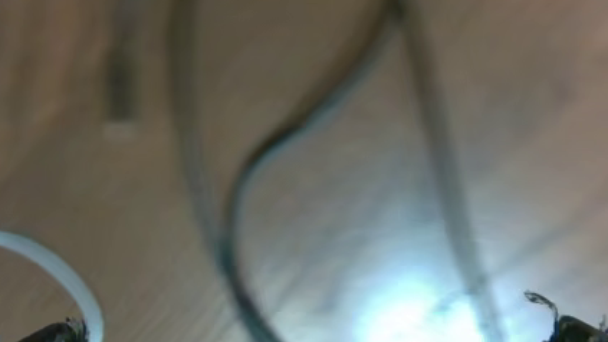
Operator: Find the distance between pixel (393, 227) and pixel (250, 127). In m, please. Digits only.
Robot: 0.091
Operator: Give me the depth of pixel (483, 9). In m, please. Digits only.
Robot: 0.221
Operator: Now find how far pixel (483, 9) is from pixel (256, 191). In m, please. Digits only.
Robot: 0.140
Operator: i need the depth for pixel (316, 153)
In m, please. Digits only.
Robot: 0.239
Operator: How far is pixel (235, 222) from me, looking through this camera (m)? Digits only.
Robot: 0.249
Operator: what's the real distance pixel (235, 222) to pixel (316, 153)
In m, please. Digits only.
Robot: 0.058
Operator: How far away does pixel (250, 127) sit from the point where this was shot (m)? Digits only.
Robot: 0.237
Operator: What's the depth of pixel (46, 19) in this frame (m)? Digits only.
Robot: 0.229
